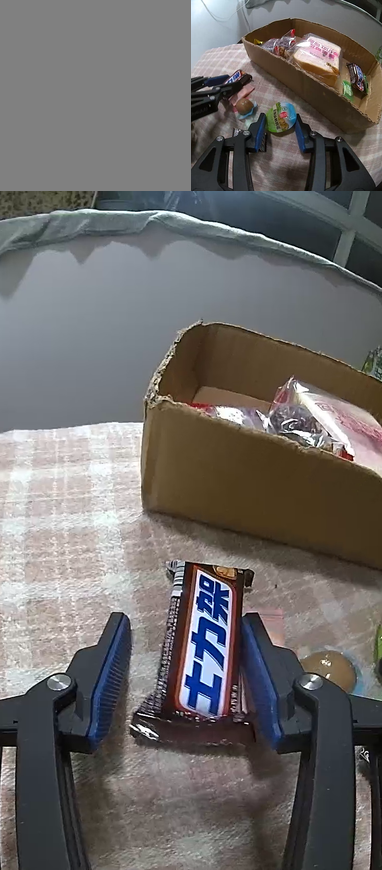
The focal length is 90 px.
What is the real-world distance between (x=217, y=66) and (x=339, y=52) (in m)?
0.31

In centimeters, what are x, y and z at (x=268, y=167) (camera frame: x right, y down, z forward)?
(-2.2, 9.9, 9.2)

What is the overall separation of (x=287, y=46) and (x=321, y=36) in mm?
128

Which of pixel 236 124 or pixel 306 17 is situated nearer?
pixel 236 124

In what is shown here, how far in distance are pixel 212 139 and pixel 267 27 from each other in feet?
0.87

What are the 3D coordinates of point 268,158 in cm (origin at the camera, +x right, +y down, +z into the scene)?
(-2.2, 8.6, 10.0)

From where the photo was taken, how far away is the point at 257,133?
0.255ft

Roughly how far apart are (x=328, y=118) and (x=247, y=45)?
7.05 inches

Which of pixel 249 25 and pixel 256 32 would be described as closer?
pixel 256 32

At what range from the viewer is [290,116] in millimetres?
108

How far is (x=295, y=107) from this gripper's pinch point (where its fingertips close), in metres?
0.03

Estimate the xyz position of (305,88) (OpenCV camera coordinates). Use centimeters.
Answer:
(2.2, -0.9, 10.7)

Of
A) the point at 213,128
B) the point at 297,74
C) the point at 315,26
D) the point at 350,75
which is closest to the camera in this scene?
the point at 297,74

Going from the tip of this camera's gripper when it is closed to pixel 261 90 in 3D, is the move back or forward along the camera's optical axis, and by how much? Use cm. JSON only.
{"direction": "forward", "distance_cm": 2.4}

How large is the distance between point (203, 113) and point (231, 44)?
24.23 inches

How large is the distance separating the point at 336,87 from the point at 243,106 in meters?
0.16

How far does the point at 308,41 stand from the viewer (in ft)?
0.47

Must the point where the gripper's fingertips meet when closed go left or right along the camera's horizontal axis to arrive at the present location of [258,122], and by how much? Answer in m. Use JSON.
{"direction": "left", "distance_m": 0.022}

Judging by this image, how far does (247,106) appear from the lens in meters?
0.12

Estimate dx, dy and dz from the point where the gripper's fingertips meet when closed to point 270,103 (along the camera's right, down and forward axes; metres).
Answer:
(-0.015, -0.020, 0.012)

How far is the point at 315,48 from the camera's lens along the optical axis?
13.8 cm

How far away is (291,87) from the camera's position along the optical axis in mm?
138

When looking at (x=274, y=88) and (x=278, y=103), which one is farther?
(x=274, y=88)

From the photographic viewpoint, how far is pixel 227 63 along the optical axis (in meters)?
0.20

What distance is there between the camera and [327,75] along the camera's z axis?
0.396ft

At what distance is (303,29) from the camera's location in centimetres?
20.3

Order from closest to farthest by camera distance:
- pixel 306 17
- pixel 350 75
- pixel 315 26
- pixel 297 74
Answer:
pixel 297 74, pixel 350 75, pixel 315 26, pixel 306 17
